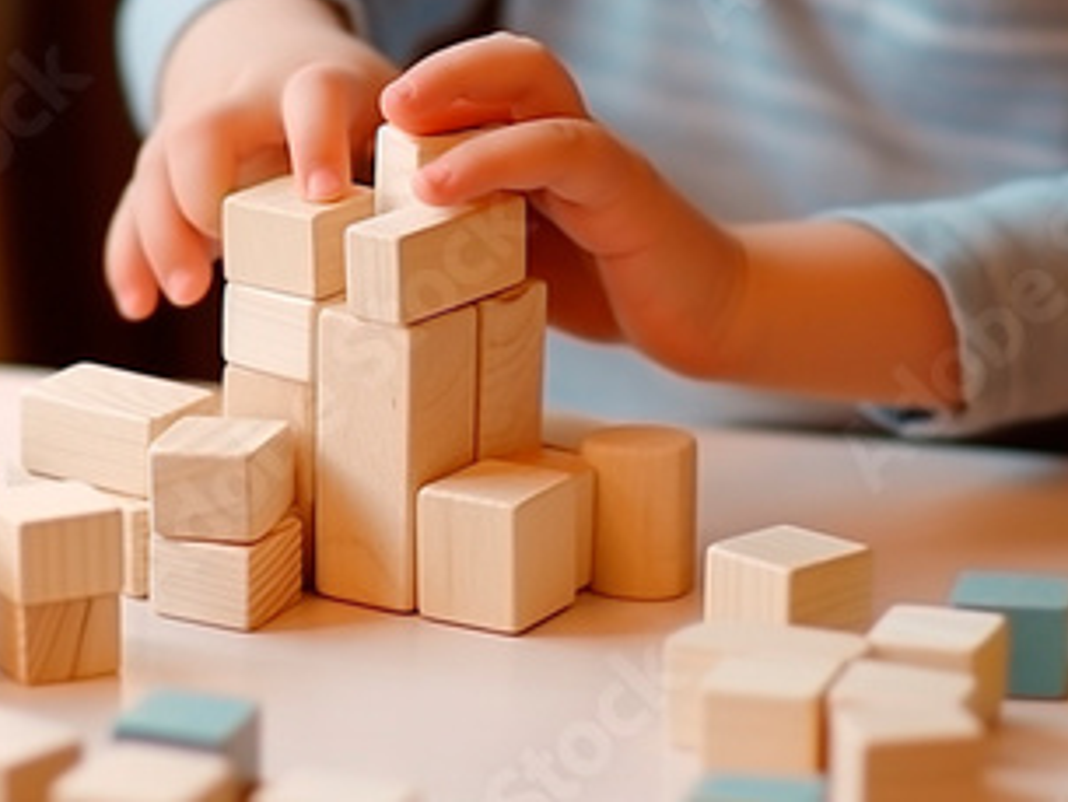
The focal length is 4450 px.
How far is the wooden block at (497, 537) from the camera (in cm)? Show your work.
Edges: (497, 461), (497, 633)
Real size ≈ 3.3 cm
Apparent size = 633 − 461 = 172 px
Depth = focal length × real size ÷ apparent size = 4450 × 3.3 ÷ 172 = 85.4 cm
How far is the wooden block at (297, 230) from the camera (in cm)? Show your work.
Edges: (220, 213), (374, 213)
Real size ≈ 3.0 cm
Apparent size = 374 − 220 = 154 px
Depth = focal length × real size ÷ apparent size = 4450 × 3.0 ÷ 154 = 86.7 cm
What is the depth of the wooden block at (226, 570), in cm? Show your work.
Edges: (150, 573), (303, 573)
Real size ≈ 3.0 cm
Apparent size = 303 − 150 = 153 px
Depth = focal length × real size ÷ apparent size = 4450 × 3.0 ÷ 153 = 87.3 cm
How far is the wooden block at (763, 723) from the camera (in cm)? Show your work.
Edges: (699, 716), (823, 716)
Real size ≈ 2.2 cm
Apparent size = 823 − 699 = 124 px
Depth = focal length × real size ÷ apparent size = 4450 × 2.2 ÷ 124 = 79.0 cm
